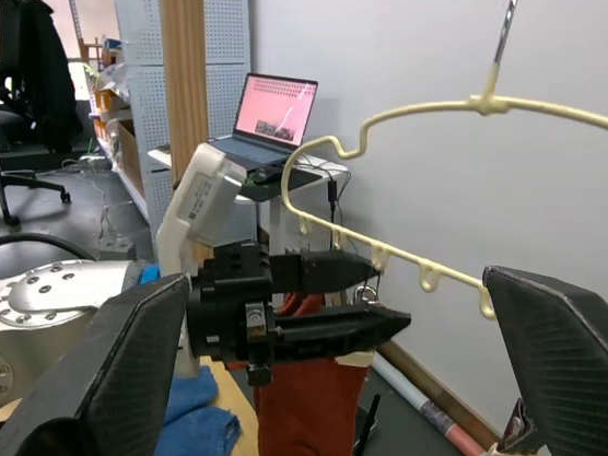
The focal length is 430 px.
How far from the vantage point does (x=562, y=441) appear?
75mm

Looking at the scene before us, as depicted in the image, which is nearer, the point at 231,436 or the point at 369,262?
the point at 369,262

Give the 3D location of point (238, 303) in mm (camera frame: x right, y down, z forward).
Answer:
(-31, 37, 206)

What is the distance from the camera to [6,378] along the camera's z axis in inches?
8.01

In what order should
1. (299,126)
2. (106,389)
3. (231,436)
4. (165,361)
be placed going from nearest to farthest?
(106,389), (165,361), (231,436), (299,126)

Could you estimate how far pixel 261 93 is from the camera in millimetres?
1394

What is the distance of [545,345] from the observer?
8.1 centimetres

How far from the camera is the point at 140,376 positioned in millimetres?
73

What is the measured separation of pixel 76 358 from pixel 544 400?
0.085 meters

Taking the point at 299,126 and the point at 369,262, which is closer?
the point at 369,262

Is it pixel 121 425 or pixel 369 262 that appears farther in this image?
pixel 369 262

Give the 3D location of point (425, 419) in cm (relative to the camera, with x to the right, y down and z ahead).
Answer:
(32.9, 51.7, 113.7)

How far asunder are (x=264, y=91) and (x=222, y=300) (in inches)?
50.31

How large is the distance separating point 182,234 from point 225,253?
34 mm

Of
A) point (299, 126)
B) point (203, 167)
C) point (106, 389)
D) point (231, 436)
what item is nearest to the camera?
point (106, 389)

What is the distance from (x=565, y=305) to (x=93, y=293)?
8.24 inches

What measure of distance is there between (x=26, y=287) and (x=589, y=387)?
23.9cm

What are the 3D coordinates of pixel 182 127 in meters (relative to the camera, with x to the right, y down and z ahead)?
(-0.148, -0.122, 0.520)

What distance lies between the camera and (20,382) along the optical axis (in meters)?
0.206

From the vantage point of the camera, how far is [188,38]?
481 millimetres

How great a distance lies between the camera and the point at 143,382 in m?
0.074

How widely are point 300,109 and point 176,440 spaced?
3.463 feet

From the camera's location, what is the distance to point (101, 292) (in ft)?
0.711
